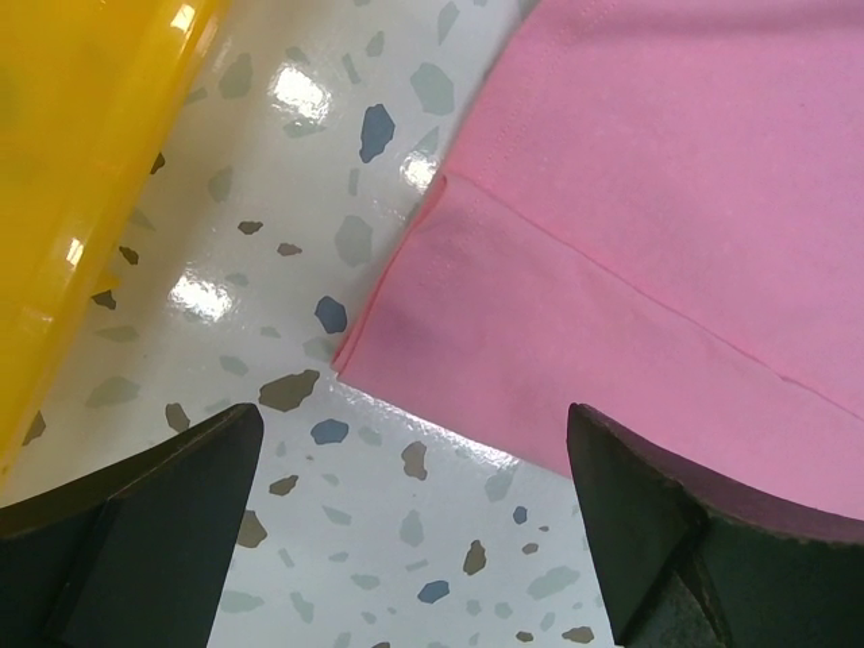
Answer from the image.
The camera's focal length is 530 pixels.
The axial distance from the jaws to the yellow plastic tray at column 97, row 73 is 104 millimetres.
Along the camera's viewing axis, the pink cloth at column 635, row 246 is 233 millimetres out.
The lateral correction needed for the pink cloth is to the right.
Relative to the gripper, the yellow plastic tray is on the left.
